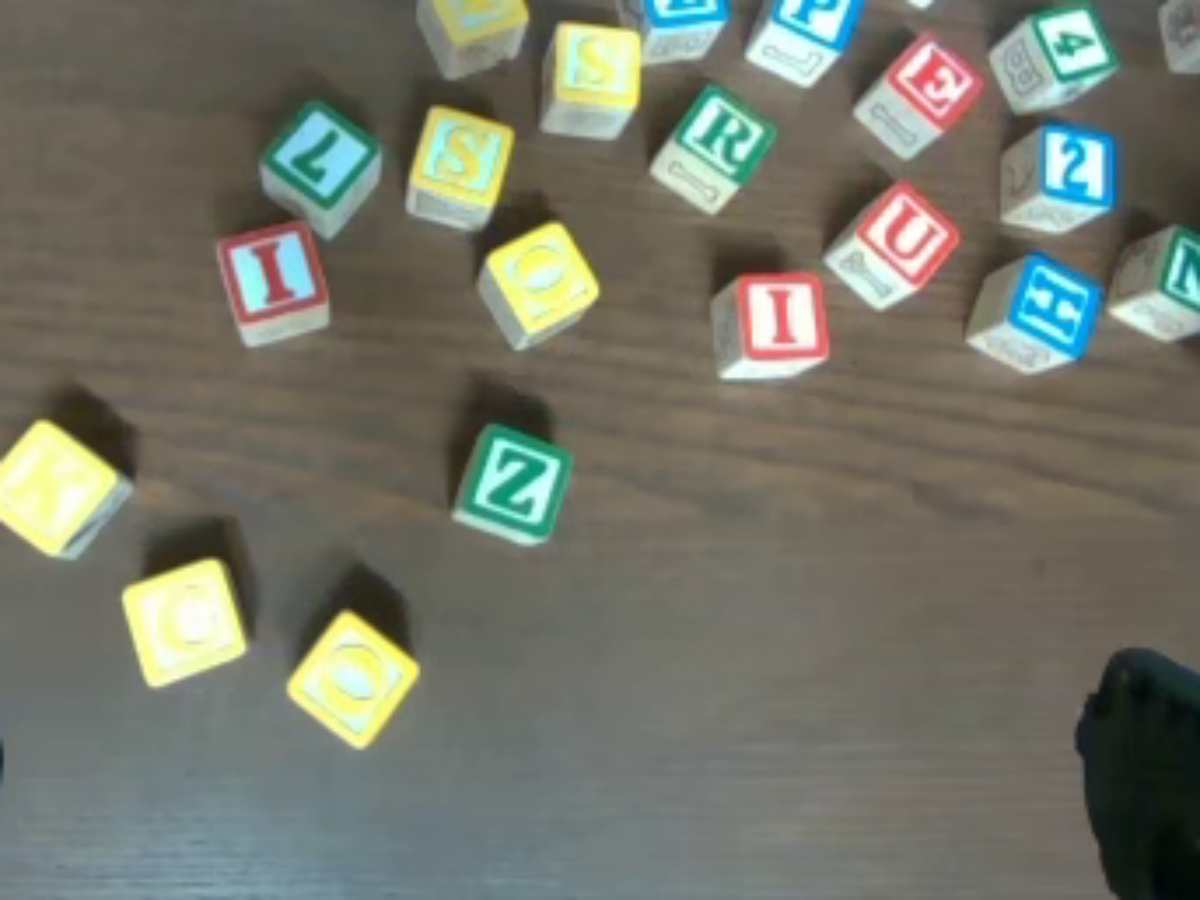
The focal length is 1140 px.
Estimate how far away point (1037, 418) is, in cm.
42.9
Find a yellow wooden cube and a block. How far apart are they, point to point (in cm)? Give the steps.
Yellow wooden cube: at (183, 614), depth ~ 33.6 cm
Block: at (355, 677), depth ~ 33.9 cm
Difference in the image plane ~ 5.4 cm
Depth difference = 33.9 - 33.6 = 0.3 cm
Distance = sqrt(difference in the image plane**2 + depth difference**2) = sqrt(5.4**2 + 0.3**2) = 5.4 cm
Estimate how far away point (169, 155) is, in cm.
40.0
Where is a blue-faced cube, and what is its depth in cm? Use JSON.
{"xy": [673, 5], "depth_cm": 41.2}
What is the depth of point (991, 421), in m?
0.43
